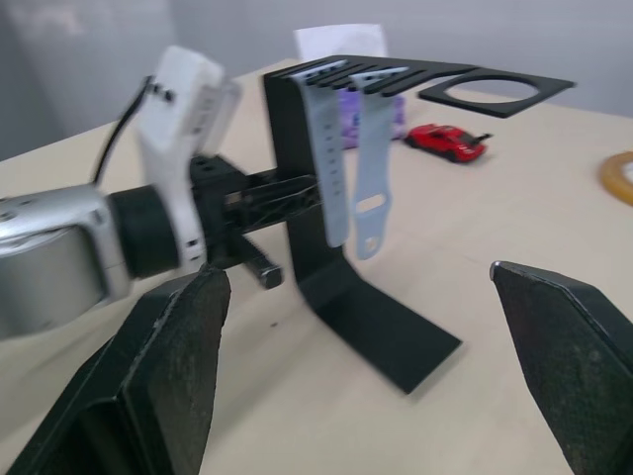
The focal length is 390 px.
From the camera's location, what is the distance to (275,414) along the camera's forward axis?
0.761 ft

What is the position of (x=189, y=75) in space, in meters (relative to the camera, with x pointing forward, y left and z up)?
(0.167, 0.055, 0.070)

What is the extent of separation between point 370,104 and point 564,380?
5.97 inches

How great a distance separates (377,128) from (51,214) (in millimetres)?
161

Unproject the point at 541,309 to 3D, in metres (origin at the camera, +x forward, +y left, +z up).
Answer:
(0.079, -0.046, -0.015)

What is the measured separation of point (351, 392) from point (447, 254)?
15.2 cm

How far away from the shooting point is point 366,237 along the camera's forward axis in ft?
0.889

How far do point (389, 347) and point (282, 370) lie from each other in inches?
2.89

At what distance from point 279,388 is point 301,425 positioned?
28mm

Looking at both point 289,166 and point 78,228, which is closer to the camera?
point 78,228

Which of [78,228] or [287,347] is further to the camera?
[287,347]

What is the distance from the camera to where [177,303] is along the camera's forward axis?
0.234 ft

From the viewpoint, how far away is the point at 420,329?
27.2 cm

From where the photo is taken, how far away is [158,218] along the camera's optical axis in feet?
0.642

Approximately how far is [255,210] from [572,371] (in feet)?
0.567

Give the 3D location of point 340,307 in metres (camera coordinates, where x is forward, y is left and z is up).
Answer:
(0.291, -0.018, -0.054)

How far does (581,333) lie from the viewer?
67 mm

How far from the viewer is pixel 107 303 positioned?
19.7 centimetres

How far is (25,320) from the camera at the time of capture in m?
0.171

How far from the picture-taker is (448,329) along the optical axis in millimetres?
273
